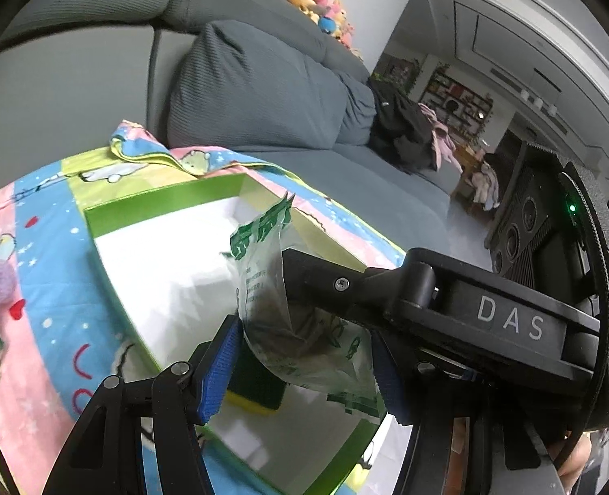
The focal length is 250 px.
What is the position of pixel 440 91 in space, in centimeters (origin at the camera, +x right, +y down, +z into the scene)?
(238.7, -275.4, 329.8)

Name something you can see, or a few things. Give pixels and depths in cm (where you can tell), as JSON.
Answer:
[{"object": "patterned blanket", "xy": [43, 262]}, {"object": "sofa", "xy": [265, 98], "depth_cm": 50.1}, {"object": "green box", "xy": [102, 229], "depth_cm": 17.7}]

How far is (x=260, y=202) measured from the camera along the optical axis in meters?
0.297

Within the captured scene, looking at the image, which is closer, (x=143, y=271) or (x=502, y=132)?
(x=143, y=271)

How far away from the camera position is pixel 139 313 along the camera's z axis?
185mm

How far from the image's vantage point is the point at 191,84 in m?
0.404

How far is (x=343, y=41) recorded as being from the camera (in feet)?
3.272

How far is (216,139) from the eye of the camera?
48.7cm

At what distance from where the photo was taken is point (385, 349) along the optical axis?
8.2 centimetres

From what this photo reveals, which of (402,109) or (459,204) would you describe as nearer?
(402,109)

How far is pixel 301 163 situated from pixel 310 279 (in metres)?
0.616

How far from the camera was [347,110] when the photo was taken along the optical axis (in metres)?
0.954

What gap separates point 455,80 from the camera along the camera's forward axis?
3053 millimetres

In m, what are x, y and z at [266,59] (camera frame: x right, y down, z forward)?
(-0.086, -0.430, 0.449)

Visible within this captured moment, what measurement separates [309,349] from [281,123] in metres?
0.613

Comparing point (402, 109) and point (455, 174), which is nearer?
point (402, 109)

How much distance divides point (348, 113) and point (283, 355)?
3.547 ft

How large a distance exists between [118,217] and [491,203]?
143.91 inches
